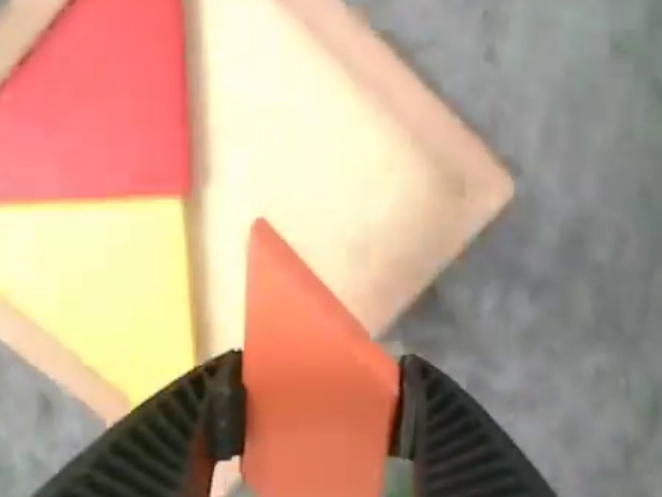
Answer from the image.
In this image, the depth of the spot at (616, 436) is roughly 20.9 cm.
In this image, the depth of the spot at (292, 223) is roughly 18.5 cm.
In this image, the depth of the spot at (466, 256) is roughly 19.3 cm.
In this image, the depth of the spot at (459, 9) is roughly 18.1 cm.
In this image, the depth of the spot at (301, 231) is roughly 18.6 cm.
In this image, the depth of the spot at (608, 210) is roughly 19.5 cm.
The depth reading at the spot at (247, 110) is 17.8 cm.
